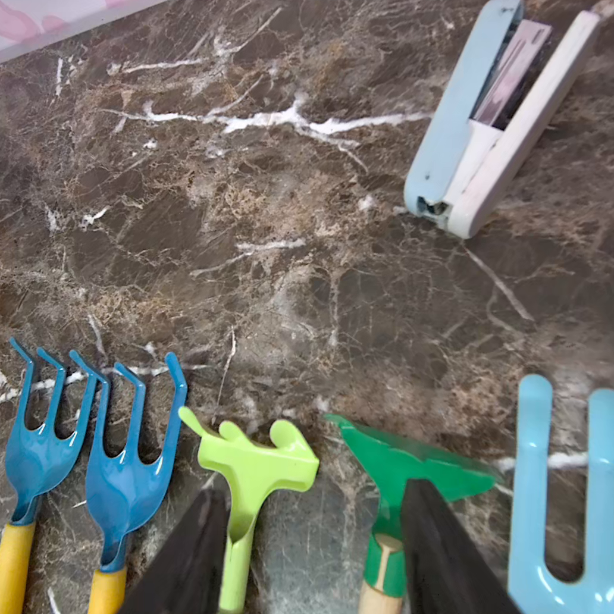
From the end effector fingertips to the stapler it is 165 millimetres.
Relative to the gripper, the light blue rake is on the right.
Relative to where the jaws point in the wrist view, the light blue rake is 85 millimetres down.
